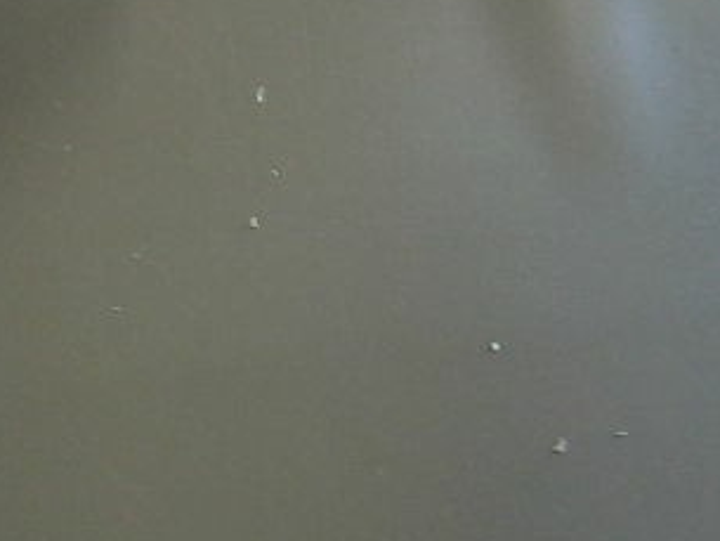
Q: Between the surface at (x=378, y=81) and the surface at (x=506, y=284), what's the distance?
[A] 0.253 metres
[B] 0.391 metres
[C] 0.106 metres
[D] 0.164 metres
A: [C]
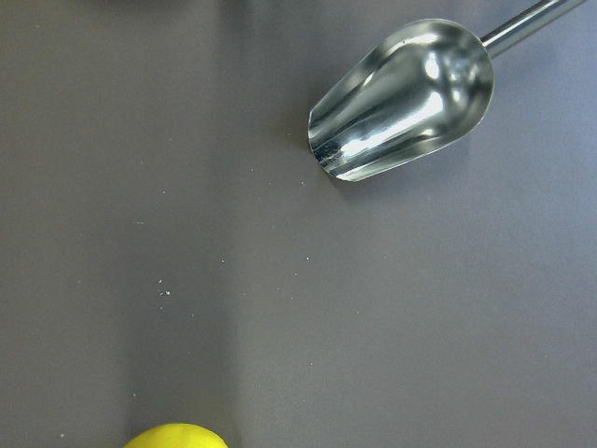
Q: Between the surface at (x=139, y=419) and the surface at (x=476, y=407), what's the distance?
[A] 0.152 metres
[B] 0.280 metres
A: [B]
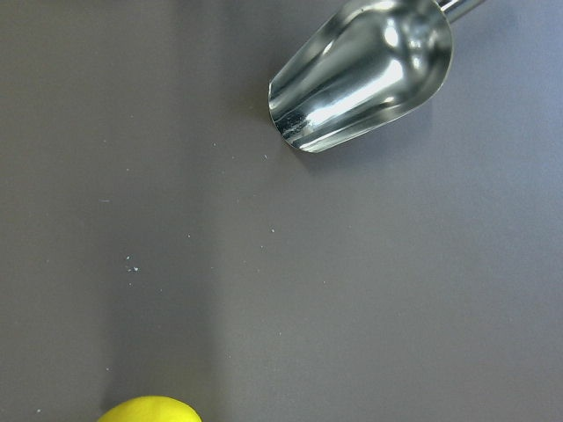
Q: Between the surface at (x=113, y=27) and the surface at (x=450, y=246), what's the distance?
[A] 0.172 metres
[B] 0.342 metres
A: [B]
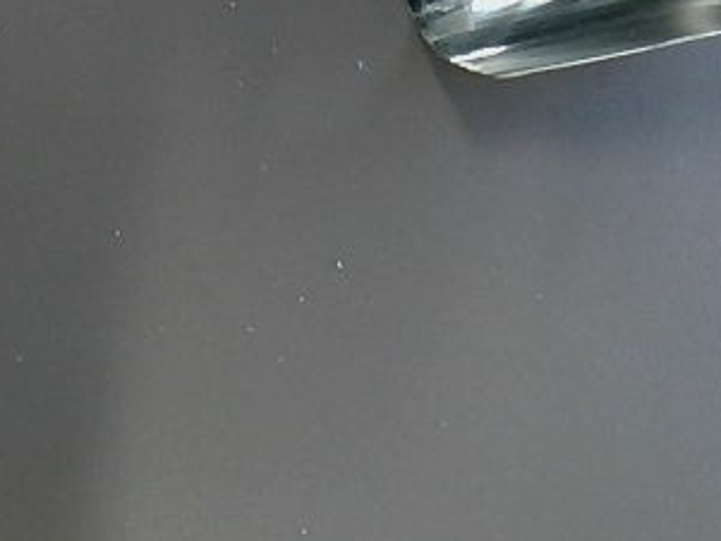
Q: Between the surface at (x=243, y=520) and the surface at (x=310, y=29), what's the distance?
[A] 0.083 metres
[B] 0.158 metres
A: [B]
